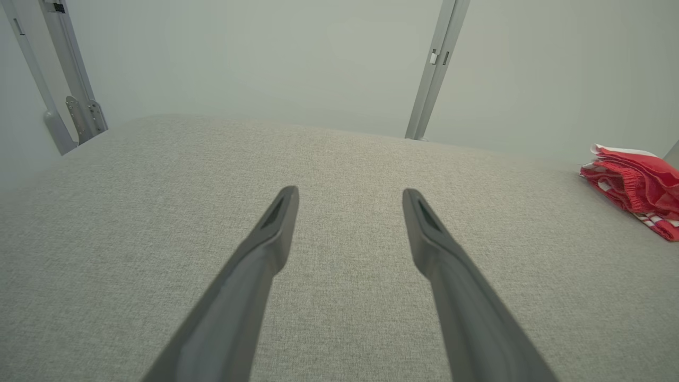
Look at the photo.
How far does the camera sit from the spot at (192, 123)? No need to be exact.
I'd say 0.42 metres.
How far does the camera sit from the spot at (518, 205)? No need to be exact.
I'd say 0.33 metres.
How far does the camera sit from the spot at (394, 289)? No need to be exact.
I'd say 0.22 metres.
How far does the camera sit from the spot at (595, 67)? No need to be exact.
I'd say 0.70 metres.
How far does the camera sit from the spot at (525, 252)? No need to be exact.
I'd say 0.26 metres.
How far does the camera sit from the spot at (467, 38)? No need to be exact.
I'd say 0.66 metres.
Can you measure the spot at (192, 123) to the spot at (595, 67)? No need to be exact.
roughly 1.04 metres
